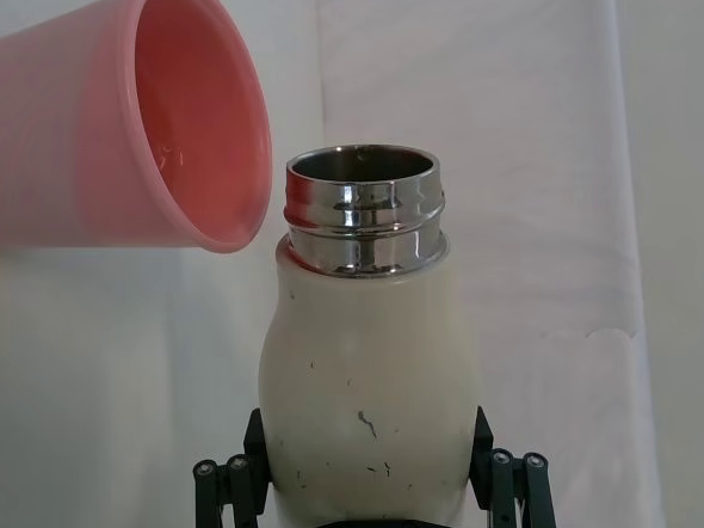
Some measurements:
Operator: Pick the farther one: point (140, 226) or point (652, 110). Format: JSON
Robot: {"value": "point (652, 110)"}
Operator: Checking: how far is point (96, 370) from point (161, 268)? (Unit: cm) No need to be exact. Format: JSON
Robot: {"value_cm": 6}
Operator: Let me know the depth of point (161, 268). (Unit: cm) No need to be exact. Format: JSON
Robot: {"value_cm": 22}
Operator: Point (695, 48) — depth? (Unit: cm) No need to be exact. Format: JSON
Robot: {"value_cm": 50}
